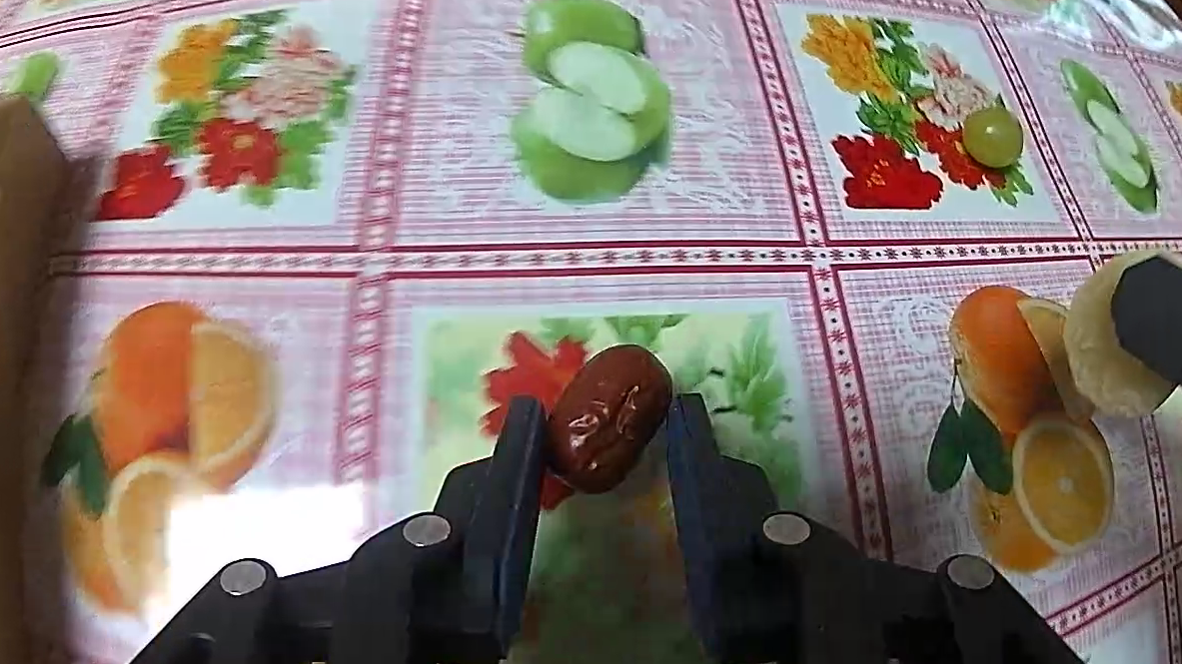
For the red date near column 609, row 433 versus the worktop near column 434, row 220 in the camera frame, the vertical direction is down.
the red date near column 609, row 433 is the destination; in depth from the camera, the worktop near column 434, row 220 goes closer
